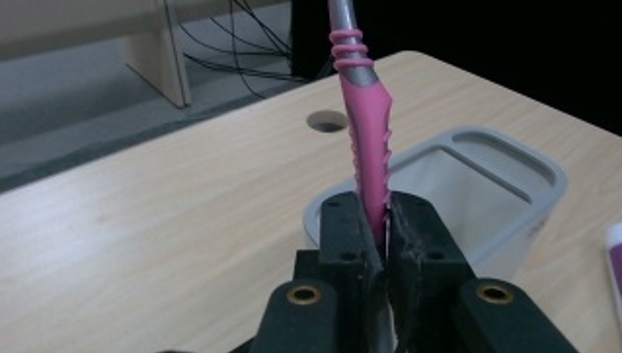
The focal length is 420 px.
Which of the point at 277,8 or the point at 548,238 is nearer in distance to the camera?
the point at 548,238

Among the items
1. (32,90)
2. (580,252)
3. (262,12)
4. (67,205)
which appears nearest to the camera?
(580,252)

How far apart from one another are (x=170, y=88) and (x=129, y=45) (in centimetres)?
33.9

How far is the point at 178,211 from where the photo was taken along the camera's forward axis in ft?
1.21

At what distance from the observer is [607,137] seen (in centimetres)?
47.4

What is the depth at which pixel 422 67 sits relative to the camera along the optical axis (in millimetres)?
616

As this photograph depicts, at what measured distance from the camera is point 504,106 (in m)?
0.53

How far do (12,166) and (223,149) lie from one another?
1.28m

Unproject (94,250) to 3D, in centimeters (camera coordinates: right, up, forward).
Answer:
(-16.5, -5.7, 33.1)

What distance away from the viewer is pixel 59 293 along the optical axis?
0.30 m

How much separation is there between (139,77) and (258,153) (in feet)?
5.53

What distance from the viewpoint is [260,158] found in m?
0.43

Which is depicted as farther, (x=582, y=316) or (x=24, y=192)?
(x=24, y=192)

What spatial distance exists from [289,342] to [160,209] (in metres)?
0.33

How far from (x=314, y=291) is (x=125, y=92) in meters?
1.92

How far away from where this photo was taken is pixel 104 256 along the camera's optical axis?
1.072 ft

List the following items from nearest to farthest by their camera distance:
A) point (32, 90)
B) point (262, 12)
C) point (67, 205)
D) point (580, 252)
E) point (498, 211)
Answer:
point (498, 211)
point (580, 252)
point (67, 205)
point (32, 90)
point (262, 12)

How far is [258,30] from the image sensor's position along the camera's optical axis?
2089 millimetres

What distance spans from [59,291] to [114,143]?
4.385 ft

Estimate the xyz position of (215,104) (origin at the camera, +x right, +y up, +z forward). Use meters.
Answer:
(-0.382, 0.289, 1.754)

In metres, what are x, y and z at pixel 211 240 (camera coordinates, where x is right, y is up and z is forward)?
(-0.079, -0.052, 0.342)

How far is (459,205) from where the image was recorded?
0.920 feet

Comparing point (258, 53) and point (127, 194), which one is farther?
point (258, 53)
